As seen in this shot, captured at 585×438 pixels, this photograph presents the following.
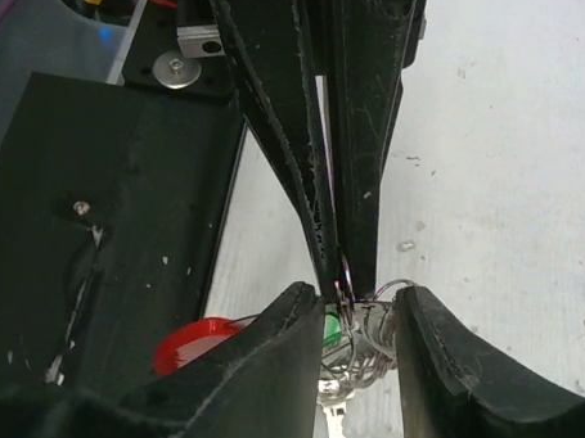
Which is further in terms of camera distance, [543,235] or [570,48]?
[570,48]

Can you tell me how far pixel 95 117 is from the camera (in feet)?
1.19

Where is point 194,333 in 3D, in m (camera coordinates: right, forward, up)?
(-0.028, 0.172, -0.034)

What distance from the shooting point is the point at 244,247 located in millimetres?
332

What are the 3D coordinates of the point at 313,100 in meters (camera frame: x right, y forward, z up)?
(0.005, 0.134, 0.028)

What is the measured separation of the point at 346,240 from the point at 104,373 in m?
0.20

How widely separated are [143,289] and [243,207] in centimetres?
7.3

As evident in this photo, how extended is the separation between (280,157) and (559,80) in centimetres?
32.3

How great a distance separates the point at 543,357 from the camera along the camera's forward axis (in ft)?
1.00

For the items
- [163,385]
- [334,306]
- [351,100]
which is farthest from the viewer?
[334,306]

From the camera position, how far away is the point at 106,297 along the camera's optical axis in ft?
1.04

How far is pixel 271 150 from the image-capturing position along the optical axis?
0.491ft

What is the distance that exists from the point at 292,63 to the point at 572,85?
1.098 ft

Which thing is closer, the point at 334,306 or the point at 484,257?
the point at 334,306

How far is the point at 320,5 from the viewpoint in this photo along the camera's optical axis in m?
0.13

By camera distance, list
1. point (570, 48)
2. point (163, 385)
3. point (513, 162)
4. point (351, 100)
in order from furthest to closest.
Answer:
point (570, 48) > point (513, 162) > point (351, 100) > point (163, 385)

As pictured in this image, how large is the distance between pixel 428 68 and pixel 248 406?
36.0 cm

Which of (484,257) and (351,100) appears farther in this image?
(484,257)

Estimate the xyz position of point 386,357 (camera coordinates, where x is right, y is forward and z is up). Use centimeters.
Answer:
(2.9, 17.0, -4.3)

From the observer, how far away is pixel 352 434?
289mm

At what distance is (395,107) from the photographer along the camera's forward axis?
138 mm

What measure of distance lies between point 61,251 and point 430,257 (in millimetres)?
210

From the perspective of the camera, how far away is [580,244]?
335mm
